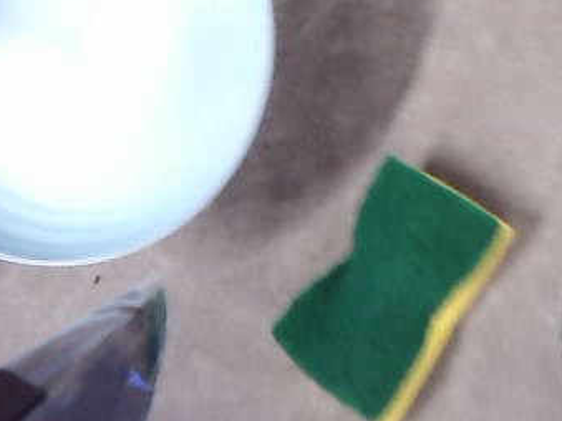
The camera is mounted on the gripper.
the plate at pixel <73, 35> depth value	0.326 metres.
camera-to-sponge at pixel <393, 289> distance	0.312 metres.
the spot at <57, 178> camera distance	0.327 metres.
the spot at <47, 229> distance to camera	0.317 metres.
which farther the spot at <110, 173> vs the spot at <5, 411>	The spot at <110, 173>.
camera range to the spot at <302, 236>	0.378 metres.
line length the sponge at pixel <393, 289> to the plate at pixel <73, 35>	0.173 metres.
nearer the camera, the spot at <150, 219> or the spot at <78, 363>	The spot at <78, 363>.
